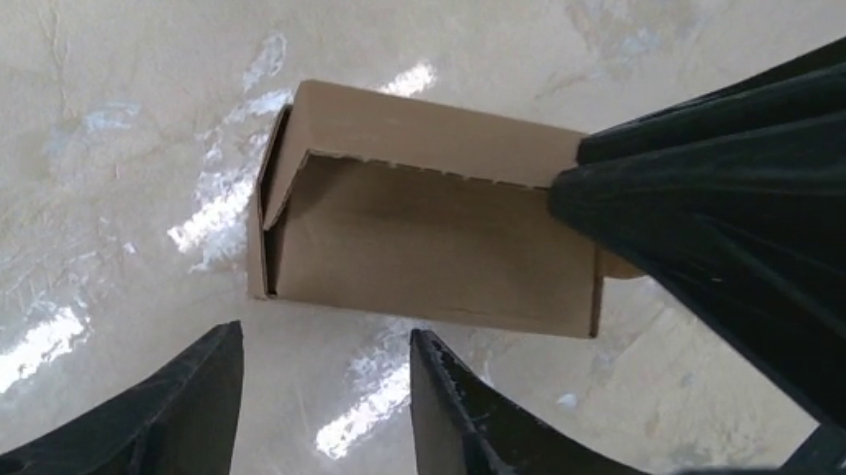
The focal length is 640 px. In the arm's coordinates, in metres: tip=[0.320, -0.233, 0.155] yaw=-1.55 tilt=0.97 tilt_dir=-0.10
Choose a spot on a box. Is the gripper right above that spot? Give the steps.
Box: at (399, 205)
Where the gripper would land: (281, 326)
Offset right in the image ~ 0.027 m
Offset up in the image ~ 0.038 m
Image right, in the arm's axes = (cos(yaw), sin(yaw)) = (cos(-1.55), sin(-1.55)) = (0.021, -1.000)
Image up, in the arm's axes = (-sin(yaw), cos(yaw)) = (1.000, 0.021)
Move = offset right * image right + offset up * image up = 0.027 * (0.021, -1.000) + 0.038 * (1.000, 0.021) = (0.039, -0.026) m
New position = tip + move = (0.320, -0.233) + (0.039, -0.026) = (0.359, -0.259) m
Distance to move = sqrt(0.039**2 + (-0.026)**2) = 0.047 m
Lined up (within 0.02 m)? 0.047 >= 0.02, so no
